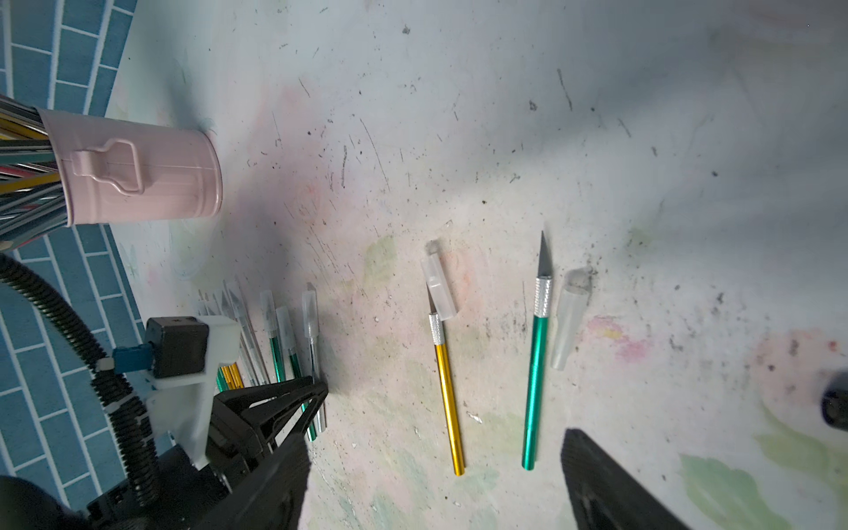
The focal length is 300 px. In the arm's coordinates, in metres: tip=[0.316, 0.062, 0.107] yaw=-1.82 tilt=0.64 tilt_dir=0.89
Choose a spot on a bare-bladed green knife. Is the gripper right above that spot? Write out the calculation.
Bare-bladed green knife: at (535, 367)
Going straight down, the gripper lands at: (524, 336)
Error right in the image ~ 0.009 m
Error up in the image ~ -0.014 m
Image right, in the arm's axes = (cos(yaw), sin(yaw)) = (cos(-1.82), sin(-1.82)) = (-0.247, -0.969)
Image up, in the arm's axes = (-sin(yaw), cos(yaw)) = (0.969, -0.247)
Move = error right * image right + error up * image up = 0.009 * (-0.247, -0.969) + (-0.014) * (0.969, -0.247) = (-0.016, -0.005) m
Target = tip + move = (0.316, 0.062) + (-0.016, -0.005) = (0.300, 0.057) m
Distance to move = sqrt((-0.016)**2 + (-0.005)**2) = 0.017 m
Lined up (within 0.02 m)? 0.017 < 0.02, so yes
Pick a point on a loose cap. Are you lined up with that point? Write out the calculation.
Loose cap: at (568, 321)
Going straight down, the gripper lands at: (524, 336)
Error right in the image ~ 0.025 m
Error up in the image ~ 0.017 m
Image right, in the arm's axes = (cos(yaw), sin(yaw)) = (cos(-1.82), sin(-1.82)) = (-0.247, -0.969)
Image up, in the arm's axes = (-sin(yaw), cos(yaw)) = (0.969, -0.247)
Move = error right * image right + error up * image up = 0.025 * (-0.247, -0.969) + 0.017 * (0.969, -0.247) = (0.010, -0.028) m
Target = tip + move = (0.316, 0.062) + (0.010, -0.028) = (0.326, 0.034) m
Distance to move = sqrt(0.010**2 + (-0.028)**2) = 0.030 m
Lined up (within 0.02 m)? 0.030 >= 0.02, so no
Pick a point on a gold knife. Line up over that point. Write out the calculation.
Gold knife: at (447, 389)
Going straight down, the gripper lands at: (524, 336)
Error right in the image ~ -0.049 m
Error up in the image ~ -0.048 m
Image right, in the arm's axes = (cos(yaw), sin(yaw)) = (cos(-1.82), sin(-1.82)) = (-0.247, -0.969)
Image up, in the arm's axes = (-sin(yaw), cos(yaw)) = (0.969, -0.247)
Move = error right * image right + error up * image up = -0.049 * (-0.247, -0.969) + (-0.048) * (0.969, -0.247) = (-0.034, 0.059) m
Target = tip + move = (0.316, 0.062) + (-0.034, 0.059) = (0.282, 0.121) m
Distance to move = sqrt((-0.034)**2 + 0.059**2) = 0.068 m
Lined up before moving (within 0.02 m)? 0.068 >= 0.02, so no
